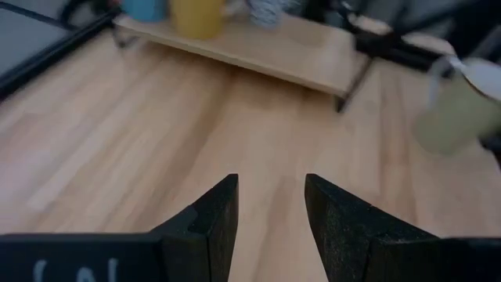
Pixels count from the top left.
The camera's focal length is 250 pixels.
1. Robot self-check: advance 20 cm in gripper direction; still short of the cream mug at <462, 116>? (yes/no)
Yes.
2. What forward advance puts the fingertips level with the light blue mug at <142, 12> (cm)? Use a full sentence.
Projected onto the approach axis, the distance from the fingertips to the light blue mug at <142, 12> comes to 36.6 cm.
3. by how far is the light blue mug at <142, 12> above or below the gripper axis in the wrist cam image
Measure in cm. Use a full sentence.
In the wrist view, the vertical jog that puts the tool tip in line with the light blue mug at <142, 12> is 11.8 cm up.
